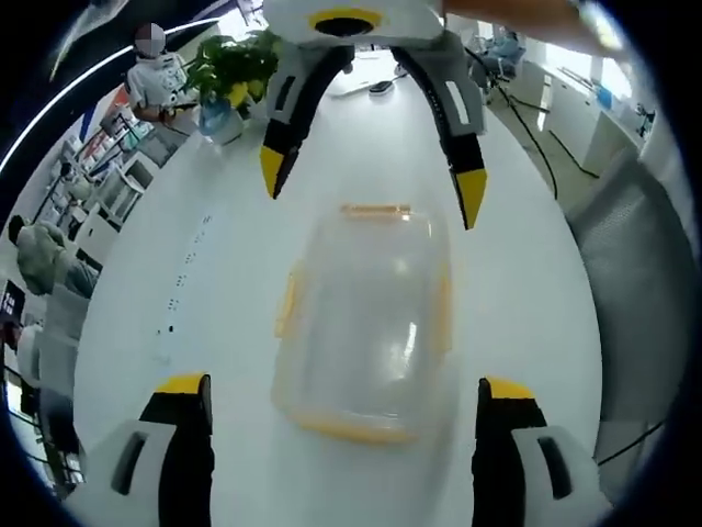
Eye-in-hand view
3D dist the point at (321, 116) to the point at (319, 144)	15.7 centimetres
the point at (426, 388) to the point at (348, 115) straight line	55.9 centimetres
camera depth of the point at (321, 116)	49.2 centimetres
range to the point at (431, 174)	31.3 centimetres
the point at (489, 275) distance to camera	22.2 centimetres
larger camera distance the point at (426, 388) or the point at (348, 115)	The point at (348, 115)
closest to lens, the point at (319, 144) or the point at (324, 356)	The point at (324, 356)
